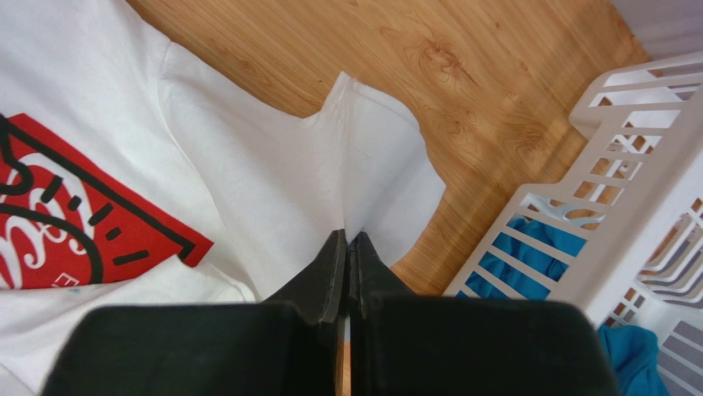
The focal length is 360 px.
Distance from pixel (150, 27) to the cloth near (272, 165)? (Unit: centimetres) No need to be exact.
=> They're about 12 cm apart.
what is distance between pixel (290, 154) and pixel (475, 109)
(Unit: centimetres) No need to be exact.
=> The distance is about 17 cm.
The cloth near (272, 165) closer than 40 cm to the lens?
=> Yes.
What distance is there between pixel (449, 157) and pixel (429, 150)? (Unit: centimetres) No need to be exact.
=> Best guess: 2 cm.
What's the camera's distance to pixel (248, 73)? (Unit: centimetres) No need to be exact.
=> Approximately 27 cm.
Estimate the camera's range to pixel (290, 154). (Unit: centimetres) No need to be exact.
=> Estimated at 26 cm.
